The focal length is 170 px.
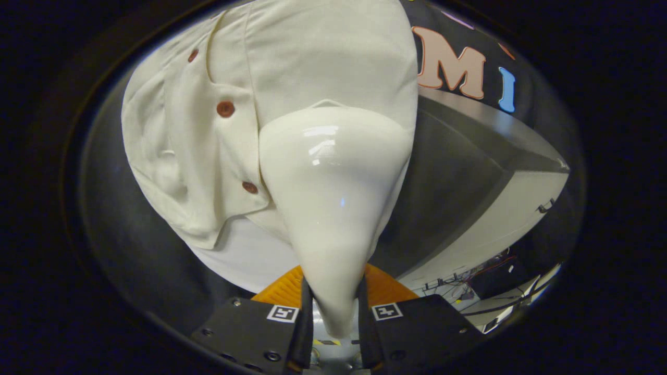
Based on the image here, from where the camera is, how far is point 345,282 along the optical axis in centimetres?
9.5

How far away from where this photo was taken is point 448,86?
34.3 centimetres

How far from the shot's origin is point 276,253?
20.0 cm

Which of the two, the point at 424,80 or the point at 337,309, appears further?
the point at 424,80

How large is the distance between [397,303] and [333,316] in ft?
0.201

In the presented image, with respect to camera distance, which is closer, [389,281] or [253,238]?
[389,281]

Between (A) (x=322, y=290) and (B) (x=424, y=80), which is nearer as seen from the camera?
(A) (x=322, y=290)

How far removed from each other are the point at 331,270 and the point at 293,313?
1.68 inches

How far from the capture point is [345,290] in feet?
0.310

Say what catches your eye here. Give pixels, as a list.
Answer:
- cream button-front shirt (292, 57)
- glossy white cone-shaped garment steamer (333, 187)

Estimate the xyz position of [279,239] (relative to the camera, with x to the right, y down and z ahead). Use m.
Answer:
(-0.069, 0.064, 0.182)

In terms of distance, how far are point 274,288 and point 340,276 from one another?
48 millimetres

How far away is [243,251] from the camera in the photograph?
0.664ft

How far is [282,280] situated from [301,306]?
0.121ft

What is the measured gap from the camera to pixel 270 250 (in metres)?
0.197

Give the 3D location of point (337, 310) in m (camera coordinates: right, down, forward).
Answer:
(0.000, 0.098, 0.091)

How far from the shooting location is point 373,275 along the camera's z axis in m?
0.111

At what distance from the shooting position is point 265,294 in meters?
0.082
